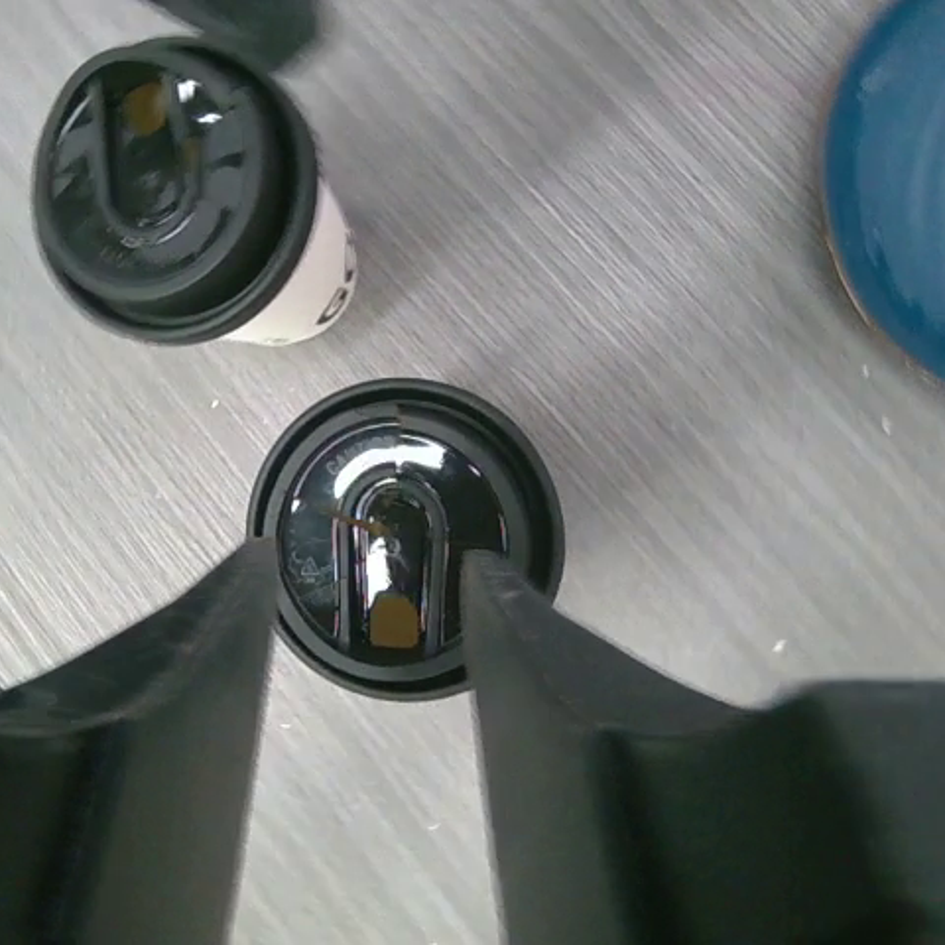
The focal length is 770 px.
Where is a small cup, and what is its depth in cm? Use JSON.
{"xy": [188, 215], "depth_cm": 21.2}
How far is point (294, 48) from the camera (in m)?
0.328
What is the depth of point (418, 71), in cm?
31.6
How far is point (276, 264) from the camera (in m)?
0.217
